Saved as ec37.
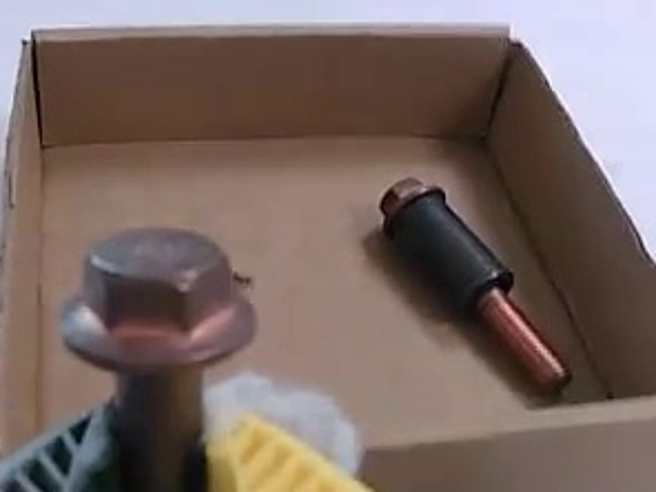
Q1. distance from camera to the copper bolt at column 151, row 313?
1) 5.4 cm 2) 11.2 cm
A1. 2

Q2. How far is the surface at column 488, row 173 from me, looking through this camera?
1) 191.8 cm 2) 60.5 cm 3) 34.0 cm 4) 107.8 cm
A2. 3

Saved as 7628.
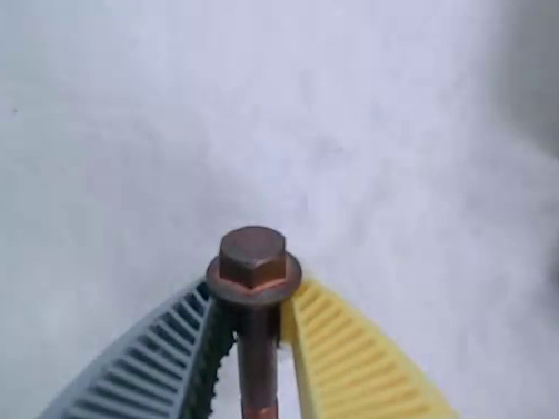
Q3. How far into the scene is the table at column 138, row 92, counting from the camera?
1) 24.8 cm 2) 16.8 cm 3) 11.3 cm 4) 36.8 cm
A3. 2

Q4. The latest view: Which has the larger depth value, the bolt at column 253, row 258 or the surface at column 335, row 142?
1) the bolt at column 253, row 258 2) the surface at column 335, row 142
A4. 2

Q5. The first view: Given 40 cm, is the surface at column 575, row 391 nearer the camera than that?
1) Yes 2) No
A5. 1

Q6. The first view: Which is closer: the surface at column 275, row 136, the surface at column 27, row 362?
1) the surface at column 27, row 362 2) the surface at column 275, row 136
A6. 1

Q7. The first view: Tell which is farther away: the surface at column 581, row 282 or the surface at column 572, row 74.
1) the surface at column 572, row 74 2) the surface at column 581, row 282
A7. 1

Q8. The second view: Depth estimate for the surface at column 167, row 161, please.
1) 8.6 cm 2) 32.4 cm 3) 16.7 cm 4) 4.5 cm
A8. 3

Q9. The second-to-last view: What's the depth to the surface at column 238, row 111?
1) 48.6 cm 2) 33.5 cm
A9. 2

